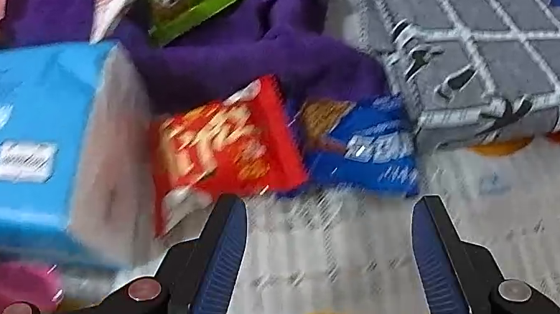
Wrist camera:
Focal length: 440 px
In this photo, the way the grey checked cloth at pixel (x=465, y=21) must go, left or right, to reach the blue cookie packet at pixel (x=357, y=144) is left.
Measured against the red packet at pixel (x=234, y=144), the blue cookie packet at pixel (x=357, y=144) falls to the right in the image.
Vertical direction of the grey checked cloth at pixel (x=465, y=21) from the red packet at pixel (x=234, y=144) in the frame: up
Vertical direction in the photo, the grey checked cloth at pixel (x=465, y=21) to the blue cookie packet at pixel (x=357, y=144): down.
